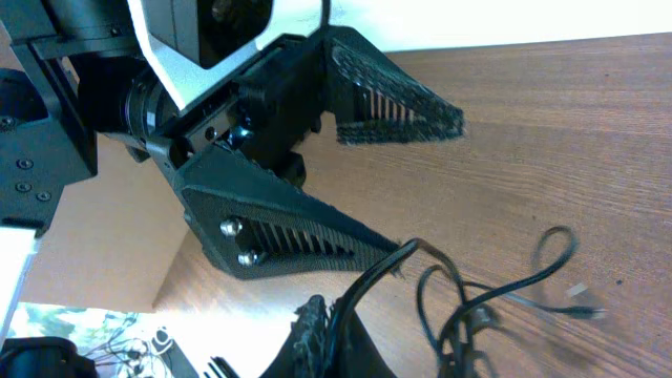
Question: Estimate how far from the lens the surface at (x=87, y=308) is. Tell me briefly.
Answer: Seen from the camera, the surface at (x=87, y=308) lies at a depth of 841 mm.

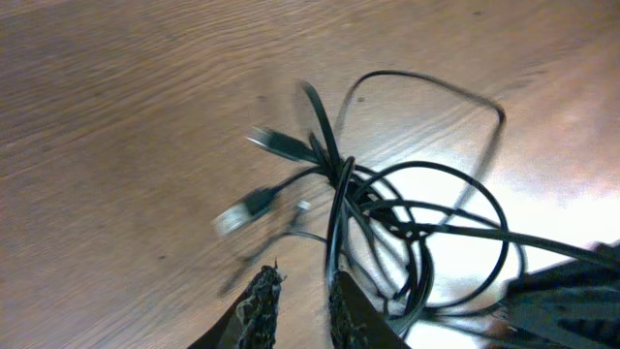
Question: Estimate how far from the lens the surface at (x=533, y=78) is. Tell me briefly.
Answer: Seen from the camera, the surface at (x=533, y=78) lies at a depth of 455 mm.

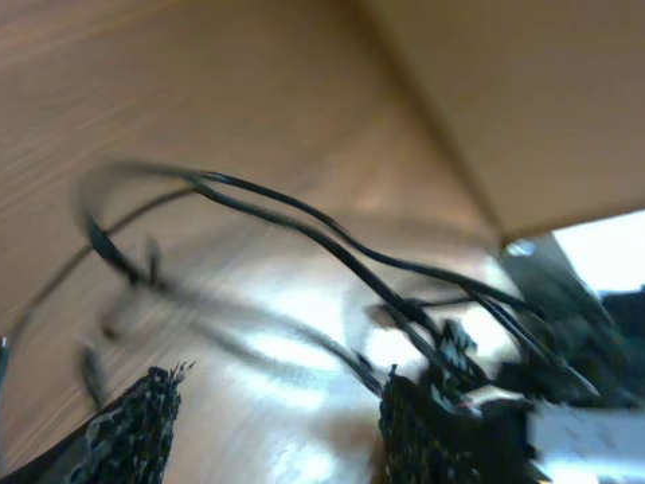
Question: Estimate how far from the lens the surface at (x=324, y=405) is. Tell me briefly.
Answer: Seen from the camera, the surface at (x=324, y=405) lies at a depth of 497 mm.

